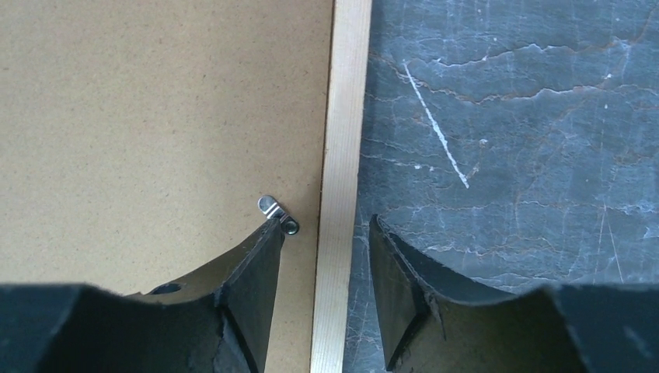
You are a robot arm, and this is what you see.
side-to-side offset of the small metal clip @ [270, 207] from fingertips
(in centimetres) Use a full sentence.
I need to move sideways to line up with the small metal clip @ [270, 207], and the move is 2.5 centimetres left.
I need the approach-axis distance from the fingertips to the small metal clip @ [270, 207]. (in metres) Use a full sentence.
Along the gripper's pointing direction, the small metal clip @ [270, 207] lies ahead of the fingertips by 0.011 metres.
